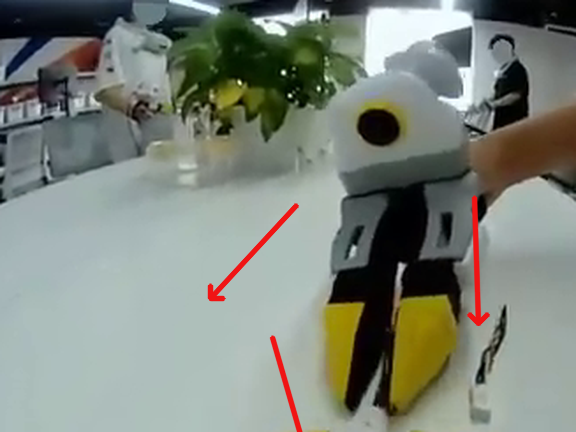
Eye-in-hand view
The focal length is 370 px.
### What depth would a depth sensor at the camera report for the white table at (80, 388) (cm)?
16.0

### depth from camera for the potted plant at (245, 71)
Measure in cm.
59.5

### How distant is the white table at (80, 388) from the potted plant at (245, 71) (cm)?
54.5

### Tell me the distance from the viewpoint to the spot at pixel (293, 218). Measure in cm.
41.7

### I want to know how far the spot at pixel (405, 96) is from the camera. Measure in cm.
18.0

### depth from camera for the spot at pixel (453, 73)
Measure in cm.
18.7

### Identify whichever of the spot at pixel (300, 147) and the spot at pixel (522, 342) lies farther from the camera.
spot at pixel (300, 147)

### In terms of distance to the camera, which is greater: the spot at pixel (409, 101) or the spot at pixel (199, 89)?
spot at pixel (199, 89)

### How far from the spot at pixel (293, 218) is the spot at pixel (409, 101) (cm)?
25.2

